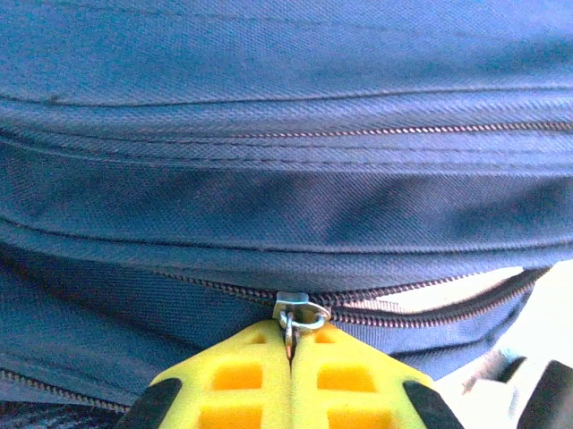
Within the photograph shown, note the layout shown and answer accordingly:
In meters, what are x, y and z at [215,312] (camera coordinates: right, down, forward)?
(-0.019, 0.026, 0.092)

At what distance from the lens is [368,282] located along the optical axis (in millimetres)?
88

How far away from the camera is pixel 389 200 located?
86 mm

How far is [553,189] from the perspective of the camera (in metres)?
0.09

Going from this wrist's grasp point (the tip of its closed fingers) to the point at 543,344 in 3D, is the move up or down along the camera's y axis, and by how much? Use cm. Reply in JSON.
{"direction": "down", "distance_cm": 7.3}

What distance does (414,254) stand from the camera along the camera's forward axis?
0.09 m

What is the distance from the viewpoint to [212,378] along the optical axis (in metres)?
0.07

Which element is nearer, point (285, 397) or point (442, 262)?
point (285, 397)

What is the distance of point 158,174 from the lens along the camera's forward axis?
0.276 feet

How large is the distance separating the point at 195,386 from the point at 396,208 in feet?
0.19

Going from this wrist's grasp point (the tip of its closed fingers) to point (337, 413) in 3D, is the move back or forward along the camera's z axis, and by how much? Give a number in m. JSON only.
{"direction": "back", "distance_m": 0.036}

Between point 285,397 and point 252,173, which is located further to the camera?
point 252,173

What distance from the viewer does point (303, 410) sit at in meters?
0.05

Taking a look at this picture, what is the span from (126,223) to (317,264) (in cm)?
4.7

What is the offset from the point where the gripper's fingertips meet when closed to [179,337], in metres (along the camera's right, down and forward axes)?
(-0.030, -0.001, 0.001)

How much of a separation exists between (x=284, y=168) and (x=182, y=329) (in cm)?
5.1

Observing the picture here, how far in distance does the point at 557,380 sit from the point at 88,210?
0.29 m

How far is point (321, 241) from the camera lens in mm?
84

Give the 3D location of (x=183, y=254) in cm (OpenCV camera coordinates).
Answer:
(-2.4, 1.0, 8.3)

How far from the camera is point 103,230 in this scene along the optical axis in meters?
0.08

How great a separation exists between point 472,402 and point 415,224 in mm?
216

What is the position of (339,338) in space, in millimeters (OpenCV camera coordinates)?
(12, 28, 79)

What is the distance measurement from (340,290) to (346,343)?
16 mm

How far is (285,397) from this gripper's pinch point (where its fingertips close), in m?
0.03
